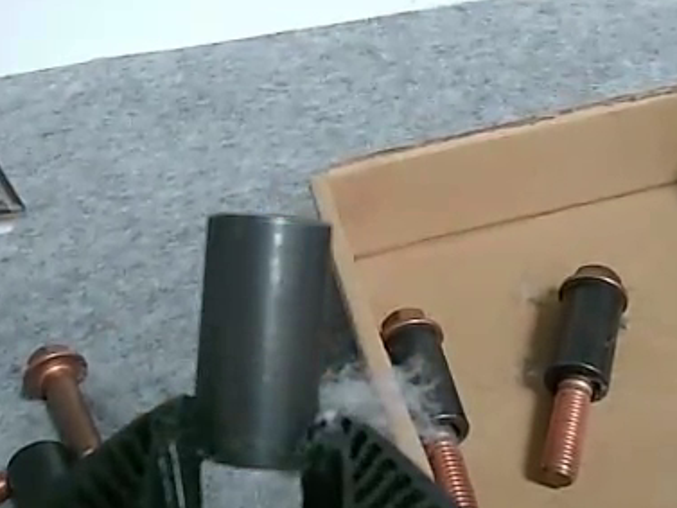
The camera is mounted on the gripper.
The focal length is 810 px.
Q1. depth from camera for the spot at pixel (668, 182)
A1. 12.1 in.

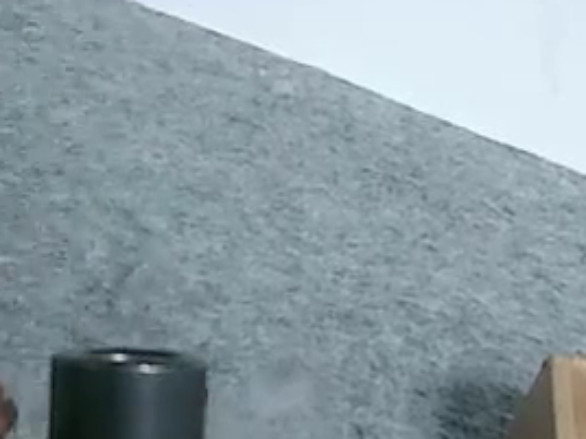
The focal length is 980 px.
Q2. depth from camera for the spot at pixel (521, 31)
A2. 17.2 in.

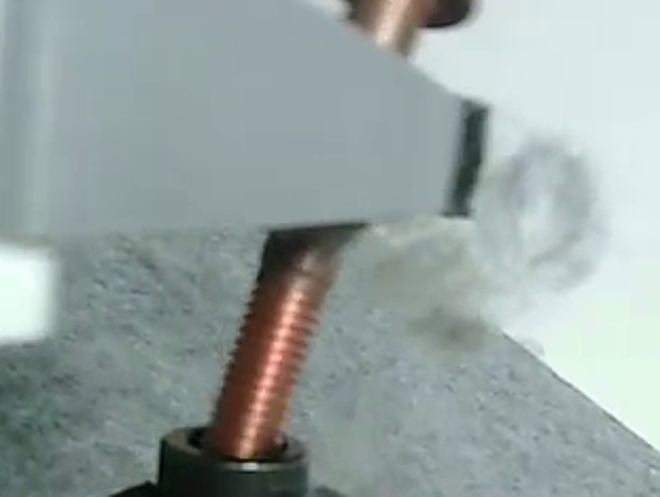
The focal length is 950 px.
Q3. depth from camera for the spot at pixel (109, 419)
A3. 12.1 in.

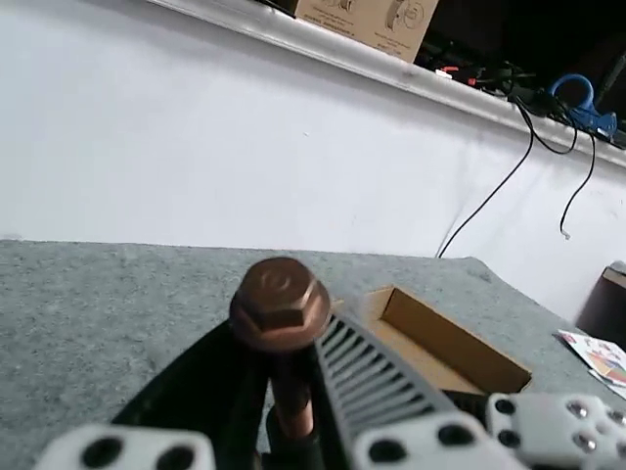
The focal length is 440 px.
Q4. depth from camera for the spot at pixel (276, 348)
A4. 4.1 in.

